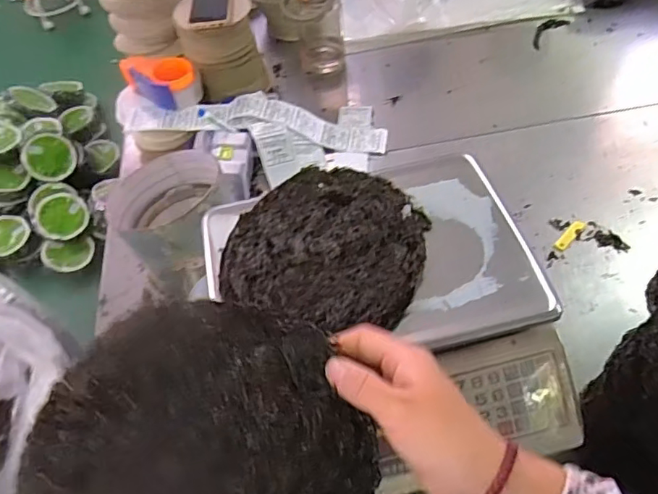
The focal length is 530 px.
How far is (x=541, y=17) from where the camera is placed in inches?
53.35

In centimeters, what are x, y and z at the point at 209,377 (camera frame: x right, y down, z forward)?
(-7.1, 7.8, 31.5)

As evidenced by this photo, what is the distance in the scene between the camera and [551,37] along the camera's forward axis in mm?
1284

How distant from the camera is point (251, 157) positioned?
103.2 cm

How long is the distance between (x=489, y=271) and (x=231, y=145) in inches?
24.99

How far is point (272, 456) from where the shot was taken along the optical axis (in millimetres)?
316

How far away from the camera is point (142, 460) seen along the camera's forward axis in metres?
0.286

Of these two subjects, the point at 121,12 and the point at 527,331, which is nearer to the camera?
the point at 527,331

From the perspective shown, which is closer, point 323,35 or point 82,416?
point 82,416

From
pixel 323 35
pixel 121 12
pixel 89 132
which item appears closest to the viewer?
pixel 121 12

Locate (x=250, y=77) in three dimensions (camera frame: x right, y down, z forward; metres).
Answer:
(-0.172, -0.373, 1.163)

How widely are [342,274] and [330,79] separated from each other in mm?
940

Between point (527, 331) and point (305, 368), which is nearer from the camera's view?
point (305, 368)

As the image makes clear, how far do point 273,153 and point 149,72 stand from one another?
300mm

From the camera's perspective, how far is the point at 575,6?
1.376 metres

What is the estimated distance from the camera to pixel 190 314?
318 mm

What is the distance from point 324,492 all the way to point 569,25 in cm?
142.5

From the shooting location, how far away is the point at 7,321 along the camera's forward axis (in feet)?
2.159

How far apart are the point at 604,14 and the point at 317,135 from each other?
867 mm

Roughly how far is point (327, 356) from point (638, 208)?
85.3 cm

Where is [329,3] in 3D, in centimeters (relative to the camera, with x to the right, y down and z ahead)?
(0.2, -51.6, 112.0)

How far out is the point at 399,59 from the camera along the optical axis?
4.138ft

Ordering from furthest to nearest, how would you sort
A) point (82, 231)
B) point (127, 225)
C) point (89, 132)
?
point (89, 132)
point (82, 231)
point (127, 225)
